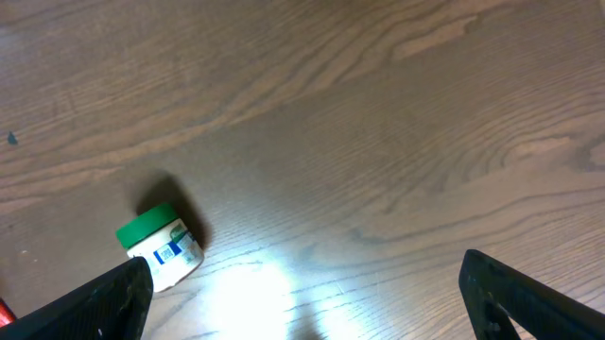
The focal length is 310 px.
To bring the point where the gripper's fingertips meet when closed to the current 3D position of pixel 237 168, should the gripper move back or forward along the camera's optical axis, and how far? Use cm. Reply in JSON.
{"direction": "forward", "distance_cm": 29.4}

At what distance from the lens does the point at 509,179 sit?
404 mm

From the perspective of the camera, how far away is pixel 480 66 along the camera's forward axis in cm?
39.3

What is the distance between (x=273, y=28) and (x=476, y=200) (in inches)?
13.56

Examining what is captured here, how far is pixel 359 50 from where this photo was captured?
0.385 m

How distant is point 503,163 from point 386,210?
168mm

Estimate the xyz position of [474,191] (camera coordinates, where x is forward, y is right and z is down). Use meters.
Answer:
(0.403, 0.230, 0.030)

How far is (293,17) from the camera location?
0.380 m

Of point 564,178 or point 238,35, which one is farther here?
point 564,178

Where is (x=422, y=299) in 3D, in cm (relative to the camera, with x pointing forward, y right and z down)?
(41.1, 16.5, 17.7)

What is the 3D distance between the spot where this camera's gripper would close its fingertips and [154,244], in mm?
274

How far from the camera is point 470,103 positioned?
0.395 metres

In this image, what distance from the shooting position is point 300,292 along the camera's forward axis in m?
0.403

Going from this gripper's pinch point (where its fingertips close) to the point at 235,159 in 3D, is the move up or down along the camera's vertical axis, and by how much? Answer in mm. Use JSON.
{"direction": "up", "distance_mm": 47}

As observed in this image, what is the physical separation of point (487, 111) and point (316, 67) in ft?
0.756

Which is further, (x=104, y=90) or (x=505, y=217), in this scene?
(x=505, y=217)

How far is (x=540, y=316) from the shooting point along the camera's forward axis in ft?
0.210

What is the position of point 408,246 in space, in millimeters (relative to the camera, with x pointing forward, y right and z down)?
(404, 144, 102)

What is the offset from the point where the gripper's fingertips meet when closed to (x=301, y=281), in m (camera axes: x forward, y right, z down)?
(0.307, 0.002, 0.114)

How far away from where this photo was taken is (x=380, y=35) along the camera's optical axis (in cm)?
38.5

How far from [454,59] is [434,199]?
0.183 meters

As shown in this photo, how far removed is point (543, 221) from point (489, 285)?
17.07 inches

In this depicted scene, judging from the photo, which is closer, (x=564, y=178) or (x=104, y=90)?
(x=104, y=90)

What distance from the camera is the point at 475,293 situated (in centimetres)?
8.7

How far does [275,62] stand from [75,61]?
9.70 inches
